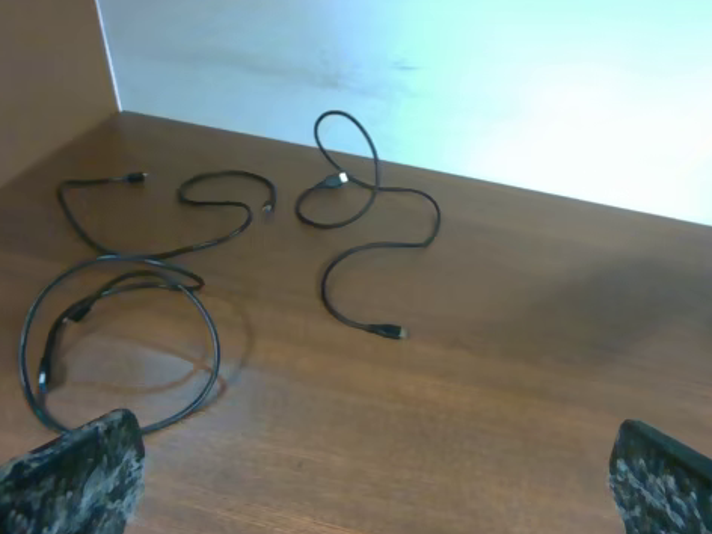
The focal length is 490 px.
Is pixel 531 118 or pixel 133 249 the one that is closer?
pixel 133 249

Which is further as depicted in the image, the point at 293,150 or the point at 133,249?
the point at 293,150

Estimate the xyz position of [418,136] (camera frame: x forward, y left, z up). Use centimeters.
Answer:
(85.6, -11.1, 22.9)

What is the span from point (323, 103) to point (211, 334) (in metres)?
0.49

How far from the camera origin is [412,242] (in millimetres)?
710

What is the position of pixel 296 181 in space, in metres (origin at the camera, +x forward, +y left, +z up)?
(0.809, 0.096, 0.139)

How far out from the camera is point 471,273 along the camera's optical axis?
2.187 feet

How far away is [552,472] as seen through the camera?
1.465ft

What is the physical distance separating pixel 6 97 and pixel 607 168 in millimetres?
924

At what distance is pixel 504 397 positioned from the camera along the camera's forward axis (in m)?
0.51

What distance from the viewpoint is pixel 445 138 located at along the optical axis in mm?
847

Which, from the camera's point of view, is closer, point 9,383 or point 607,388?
point 9,383

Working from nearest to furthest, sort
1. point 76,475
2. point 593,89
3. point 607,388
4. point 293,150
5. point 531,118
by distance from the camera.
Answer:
point 76,475 → point 607,388 → point 593,89 → point 531,118 → point 293,150

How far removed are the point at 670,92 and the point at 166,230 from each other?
77.5cm

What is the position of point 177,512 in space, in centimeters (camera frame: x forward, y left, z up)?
(39.4, 14.1, -19.4)

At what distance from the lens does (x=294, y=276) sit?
625mm

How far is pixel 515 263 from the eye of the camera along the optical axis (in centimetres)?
69.6

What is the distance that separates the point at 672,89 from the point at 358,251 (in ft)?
1.80

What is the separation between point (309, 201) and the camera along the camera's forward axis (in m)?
0.77

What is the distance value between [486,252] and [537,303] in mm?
115

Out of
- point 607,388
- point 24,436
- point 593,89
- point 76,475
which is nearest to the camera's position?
point 76,475

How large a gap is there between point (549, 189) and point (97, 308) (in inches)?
28.68

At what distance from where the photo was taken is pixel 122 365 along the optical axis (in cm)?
49.6
